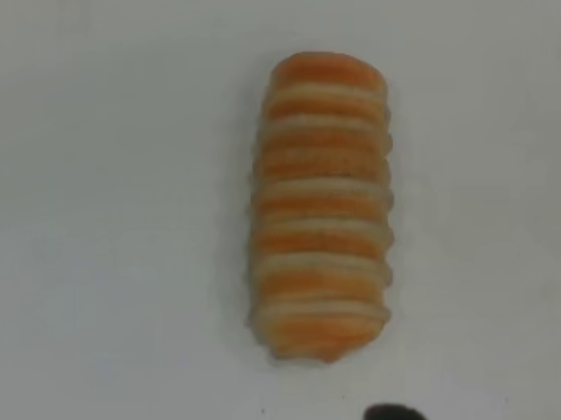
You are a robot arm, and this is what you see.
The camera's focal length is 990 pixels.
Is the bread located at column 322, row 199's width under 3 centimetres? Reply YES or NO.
NO
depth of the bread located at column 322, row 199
Its depth is about 45.0 centimetres.
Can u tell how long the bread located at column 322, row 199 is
Maybe 14.8 centimetres.
